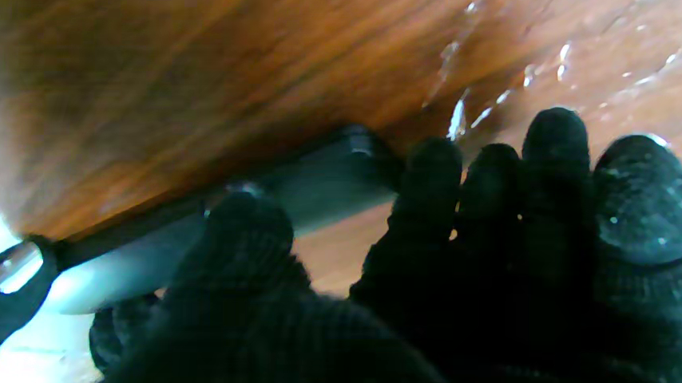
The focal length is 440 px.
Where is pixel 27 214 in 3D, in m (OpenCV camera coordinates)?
(-0.101, 0.007, 0.159)

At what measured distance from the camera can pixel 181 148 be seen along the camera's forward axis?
0.14 meters

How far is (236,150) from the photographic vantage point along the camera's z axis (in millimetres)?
140

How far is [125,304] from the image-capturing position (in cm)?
18.5

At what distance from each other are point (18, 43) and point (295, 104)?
0.202ft

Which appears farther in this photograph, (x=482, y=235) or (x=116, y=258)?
(x=116, y=258)

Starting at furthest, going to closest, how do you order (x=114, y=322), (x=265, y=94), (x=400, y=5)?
(x=114, y=322) > (x=265, y=94) > (x=400, y=5)

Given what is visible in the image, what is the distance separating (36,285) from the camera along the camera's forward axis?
16.1cm

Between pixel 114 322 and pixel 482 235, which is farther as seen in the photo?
pixel 114 322

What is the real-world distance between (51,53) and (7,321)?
0.09 meters

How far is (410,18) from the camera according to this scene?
0.339 feet

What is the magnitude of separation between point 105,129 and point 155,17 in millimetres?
42

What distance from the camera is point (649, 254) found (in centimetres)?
6.8

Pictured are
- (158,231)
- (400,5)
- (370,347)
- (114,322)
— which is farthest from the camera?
(114,322)

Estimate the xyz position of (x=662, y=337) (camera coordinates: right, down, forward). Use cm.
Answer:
(5.6, 2.6, 6.9)

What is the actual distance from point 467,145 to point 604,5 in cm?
6.1

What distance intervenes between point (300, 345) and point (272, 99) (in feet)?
0.26

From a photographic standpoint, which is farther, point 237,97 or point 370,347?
point 237,97

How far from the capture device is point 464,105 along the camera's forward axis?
13.1cm

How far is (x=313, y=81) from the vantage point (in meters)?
0.12

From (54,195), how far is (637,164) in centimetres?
16.3

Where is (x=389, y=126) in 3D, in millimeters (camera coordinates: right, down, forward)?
(16, -21, 135)

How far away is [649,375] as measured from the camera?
6.7 centimetres
